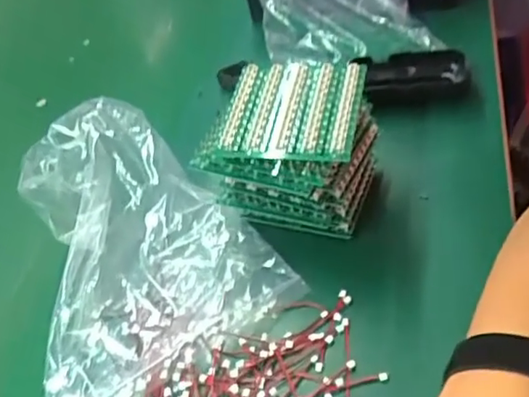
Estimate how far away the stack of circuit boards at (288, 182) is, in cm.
39.8
